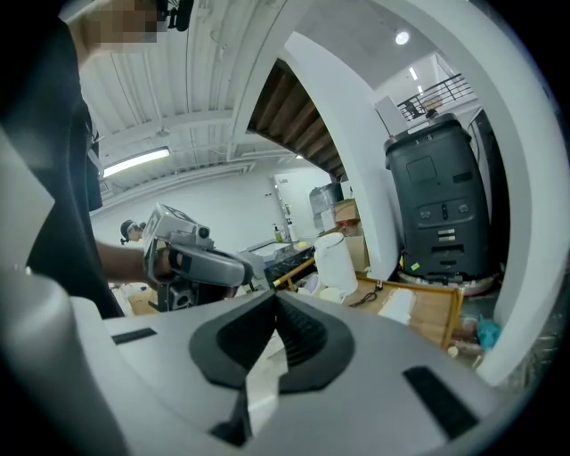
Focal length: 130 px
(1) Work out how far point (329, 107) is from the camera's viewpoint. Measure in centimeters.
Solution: 72.2
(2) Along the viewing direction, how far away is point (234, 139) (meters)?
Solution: 2.058
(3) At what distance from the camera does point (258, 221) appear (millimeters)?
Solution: 3425
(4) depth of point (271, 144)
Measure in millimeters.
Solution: 2775
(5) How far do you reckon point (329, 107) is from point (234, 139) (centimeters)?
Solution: 188.1
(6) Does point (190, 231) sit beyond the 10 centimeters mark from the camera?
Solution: yes
